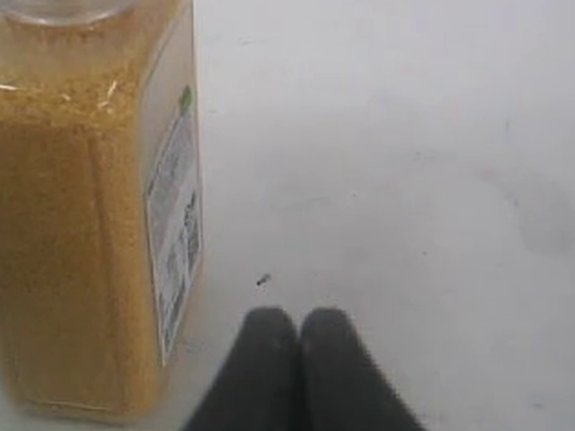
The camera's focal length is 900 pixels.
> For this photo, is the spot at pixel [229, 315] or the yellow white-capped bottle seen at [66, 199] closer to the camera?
The yellow white-capped bottle seen at [66, 199].
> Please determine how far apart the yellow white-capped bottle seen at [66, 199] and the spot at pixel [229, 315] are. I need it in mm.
119 millimetres.
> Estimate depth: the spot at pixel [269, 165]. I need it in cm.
41.9 centimetres.
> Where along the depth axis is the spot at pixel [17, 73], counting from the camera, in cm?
23.2 centimetres.
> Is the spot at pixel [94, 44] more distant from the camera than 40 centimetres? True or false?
False.
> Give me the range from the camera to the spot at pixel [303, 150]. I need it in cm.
42.7 centimetres.
